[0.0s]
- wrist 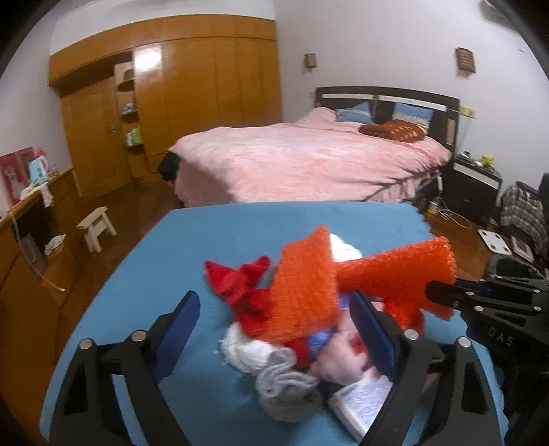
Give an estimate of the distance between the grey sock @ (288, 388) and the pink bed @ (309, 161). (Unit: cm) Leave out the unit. 65.7
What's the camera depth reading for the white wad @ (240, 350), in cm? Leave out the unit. 15.1
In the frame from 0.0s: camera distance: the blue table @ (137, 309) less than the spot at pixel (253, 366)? no
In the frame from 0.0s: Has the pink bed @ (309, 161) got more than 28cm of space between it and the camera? yes
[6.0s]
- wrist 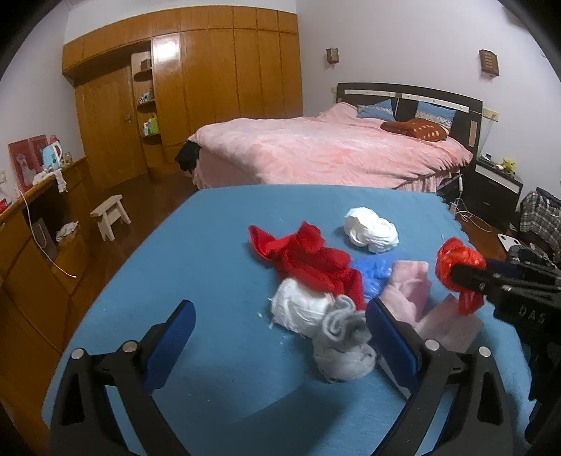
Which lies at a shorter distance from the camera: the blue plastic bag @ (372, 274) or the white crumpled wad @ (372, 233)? blue plastic bag
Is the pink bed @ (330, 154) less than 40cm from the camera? no
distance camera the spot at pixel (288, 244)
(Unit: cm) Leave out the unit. 21.9
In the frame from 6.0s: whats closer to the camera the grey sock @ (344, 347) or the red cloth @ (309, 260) grey sock
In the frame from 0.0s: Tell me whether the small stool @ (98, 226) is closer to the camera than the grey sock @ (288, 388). no
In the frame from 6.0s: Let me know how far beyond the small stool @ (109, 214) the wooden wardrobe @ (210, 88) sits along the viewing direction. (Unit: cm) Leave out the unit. 98.9
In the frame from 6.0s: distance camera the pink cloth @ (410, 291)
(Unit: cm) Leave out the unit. 15.8
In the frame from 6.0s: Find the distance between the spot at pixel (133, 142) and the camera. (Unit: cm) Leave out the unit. 243.4
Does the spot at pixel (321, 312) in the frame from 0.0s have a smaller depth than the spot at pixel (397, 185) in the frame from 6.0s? yes
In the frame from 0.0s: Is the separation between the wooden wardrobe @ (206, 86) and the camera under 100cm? no
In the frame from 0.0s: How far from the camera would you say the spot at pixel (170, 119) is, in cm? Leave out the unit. 227.2
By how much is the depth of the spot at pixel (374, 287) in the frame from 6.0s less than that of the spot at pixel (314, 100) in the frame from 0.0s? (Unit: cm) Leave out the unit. 237.4
